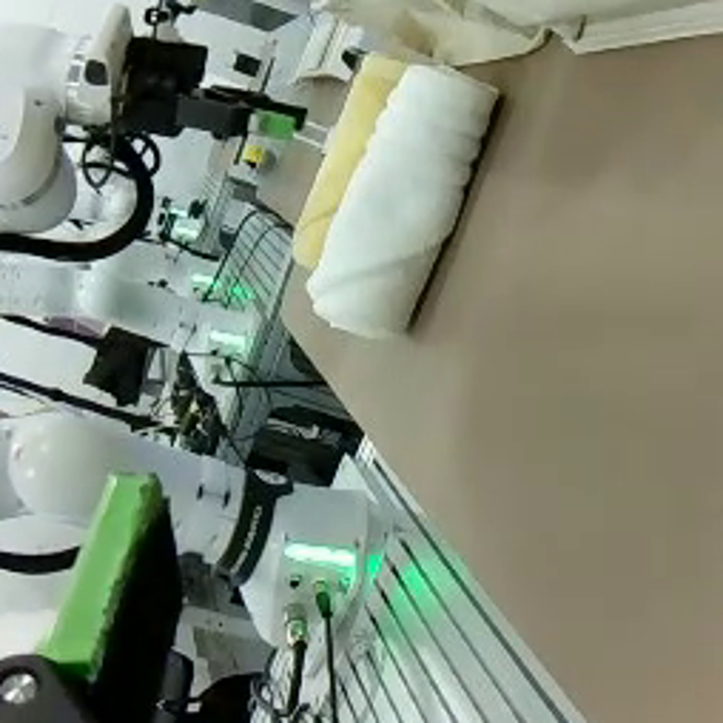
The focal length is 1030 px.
Tell me how long the white roll is, end to end. Answer in millimeters. About 207 mm, I think.
Does the white roll measure less than 150 mm from side to side? Yes.
